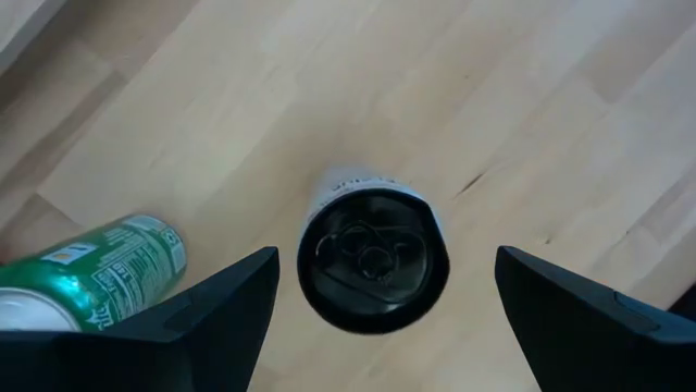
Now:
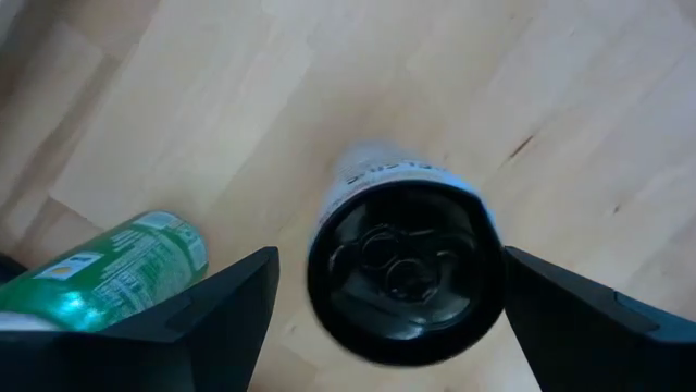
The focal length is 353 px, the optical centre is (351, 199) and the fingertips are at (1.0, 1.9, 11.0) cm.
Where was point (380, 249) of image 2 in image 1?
[355, 239]
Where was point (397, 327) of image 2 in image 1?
[365, 302]
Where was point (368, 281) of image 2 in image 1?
[344, 264]
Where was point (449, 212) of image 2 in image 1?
[407, 215]
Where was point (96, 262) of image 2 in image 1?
[92, 252]
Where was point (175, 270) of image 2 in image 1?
[159, 267]
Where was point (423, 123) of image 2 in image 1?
[390, 153]
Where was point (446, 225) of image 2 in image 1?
[404, 224]
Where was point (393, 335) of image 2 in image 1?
[361, 309]
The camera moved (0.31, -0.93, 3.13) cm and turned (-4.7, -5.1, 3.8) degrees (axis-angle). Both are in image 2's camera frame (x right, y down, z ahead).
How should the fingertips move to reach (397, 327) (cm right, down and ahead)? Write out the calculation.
Same point in image 1: (365, 302)
Lens distortion: small
Without the rotation = (365, 302) rotated by (4.7, 5.1, -3.8) degrees = (402, 270)
Disparity in y = 270 − 327 = -57 px
Pixels from centre = 270 − 199 = 71 px
Depth = (focal length × move down − pixels from centre × move ahead) ÷ disparity = (353 × (-0.93) − 71 × 3.13) ÷ (-57) = (-328.29 − 222.23) ÷ (-57) = -550.52 ÷ (-57) = 9.7 cm
Right of the camera = (x − centre x) × depth ÷ focal length = (397 − 351) × 9.7 ÷ 353 = 1.3 cm
Down from the camera = (y − centre y) × depth ÷ focal length = (327 − 199) × 9.7 ÷ 353 = 3.5 cm
From the fingertips = (right, down, depth) − fingertips = (1.3, 3.5, 9.7) − (1.0, 1.9, 11.0) = (0.3, 1.6, -1.3) cm
If I closed now, would that point be between the fingertips? maybe
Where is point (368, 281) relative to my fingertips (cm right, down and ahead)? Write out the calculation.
Same point in image 1: (344, 264)
Lens distortion: small
Without the rotation = (344, 264) rotated by (4.7, 5.1, -3.8) degrees = (379, 234)
Disparity in y = 234 − 281 = -47 px
Pixels from centre = 234 − 199 = 35 px
Depth = (focal length × move down − pixels from centre × move ahead) ÷ disparity = (353 × (-0.93) − 35 × 3.13) ÷ (-47) = (-328.29 − 109.55) ÷ (-47) = -437.84 ÷ (-47) = 9.3 cm
Right of the camera = (x − centre x) × depth ÷ focal length = (368 − 351) × 9.3 ÷ 353 = 0.4 cm
Down from the camera = (y − centre y) × depth ÷ focal length = (281 − 199) × 9.3 ÷ 353 = 2.2 cm
From the fingertips = (right, down, depth) − fingertips = (0.4, 2.2, 9.3) − (1.0, 1.9, 11.0) = (-0.6, 0.3, -1.7) cm
If I closed now, would that point be between the fingertips? yes
